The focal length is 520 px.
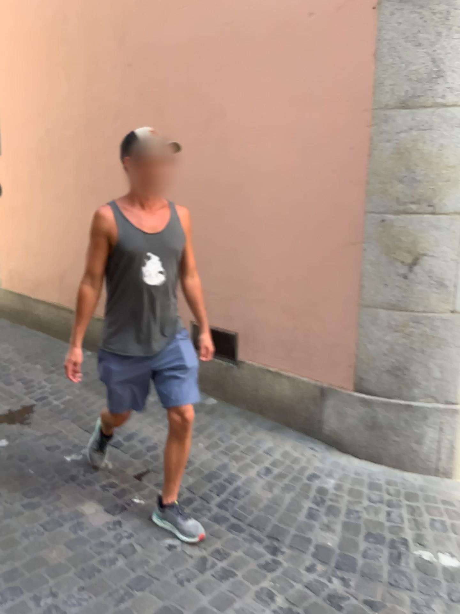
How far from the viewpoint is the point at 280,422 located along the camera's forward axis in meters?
3.37

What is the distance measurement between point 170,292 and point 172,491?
96cm

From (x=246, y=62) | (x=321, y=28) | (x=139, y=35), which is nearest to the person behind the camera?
(x=321, y=28)

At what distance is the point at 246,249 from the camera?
132 inches

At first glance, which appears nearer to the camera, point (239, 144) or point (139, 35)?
point (239, 144)

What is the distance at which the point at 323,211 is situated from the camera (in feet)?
9.55

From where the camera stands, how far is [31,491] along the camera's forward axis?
2680 mm

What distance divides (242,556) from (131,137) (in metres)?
1.86

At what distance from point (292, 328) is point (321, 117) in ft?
4.04

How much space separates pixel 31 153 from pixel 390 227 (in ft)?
11.9

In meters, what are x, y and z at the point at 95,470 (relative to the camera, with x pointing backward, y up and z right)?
(-2.92, -0.93, -0.77)

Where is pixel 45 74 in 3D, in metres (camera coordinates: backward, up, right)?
(-4.57, 2.04, -1.64)

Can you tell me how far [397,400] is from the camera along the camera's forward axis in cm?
286

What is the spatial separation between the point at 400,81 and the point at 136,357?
1.84 meters

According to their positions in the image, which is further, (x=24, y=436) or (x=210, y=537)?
(x=24, y=436)

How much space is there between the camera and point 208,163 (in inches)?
136

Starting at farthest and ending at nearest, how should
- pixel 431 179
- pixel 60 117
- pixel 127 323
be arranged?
pixel 60 117, pixel 431 179, pixel 127 323

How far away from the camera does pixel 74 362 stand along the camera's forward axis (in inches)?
90.0

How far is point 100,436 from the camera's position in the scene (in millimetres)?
2924

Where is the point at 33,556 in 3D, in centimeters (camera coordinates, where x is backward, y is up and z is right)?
(-218, -106, -83)

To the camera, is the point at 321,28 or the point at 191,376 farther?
the point at 321,28

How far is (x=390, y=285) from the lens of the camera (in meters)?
2.75

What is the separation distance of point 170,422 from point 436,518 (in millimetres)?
1376
